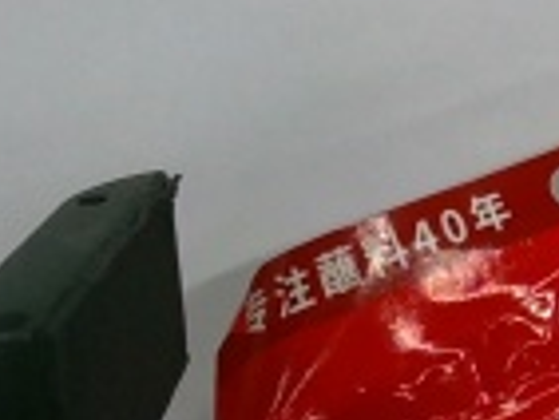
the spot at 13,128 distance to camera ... 17 cm
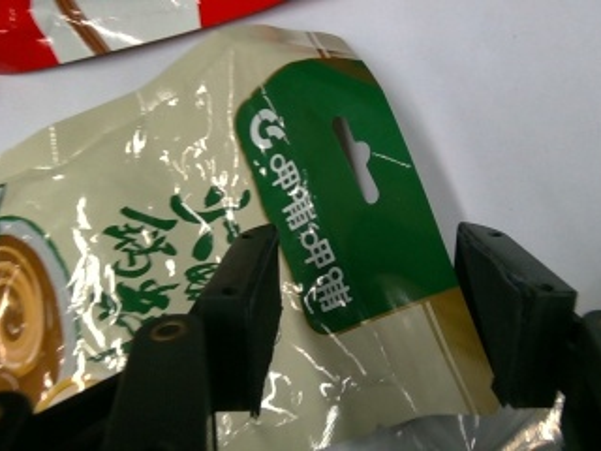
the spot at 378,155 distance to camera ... 10 cm
